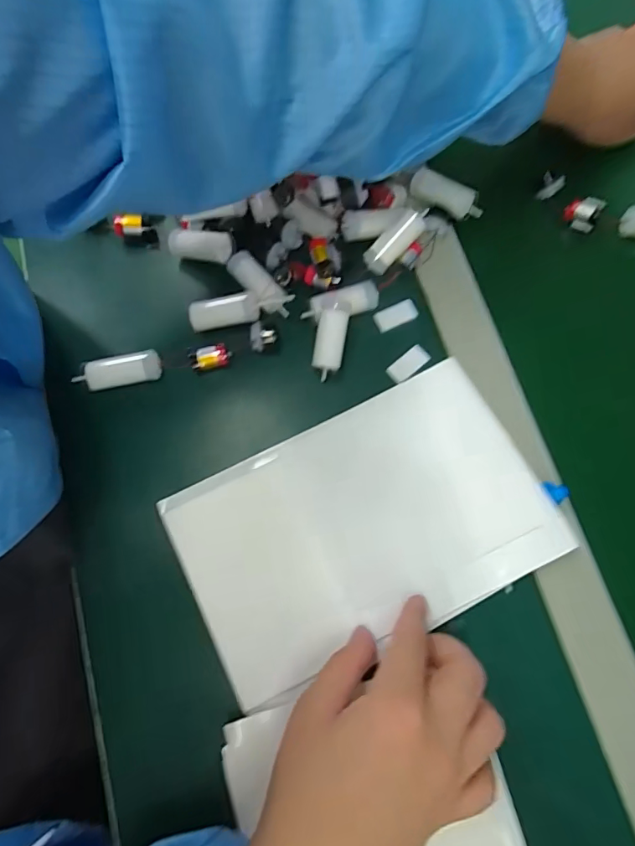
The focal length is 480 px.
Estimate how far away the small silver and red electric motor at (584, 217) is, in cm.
39.1
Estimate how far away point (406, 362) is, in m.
0.358
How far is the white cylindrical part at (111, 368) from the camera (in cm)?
34.8
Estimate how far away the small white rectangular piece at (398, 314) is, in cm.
37.1
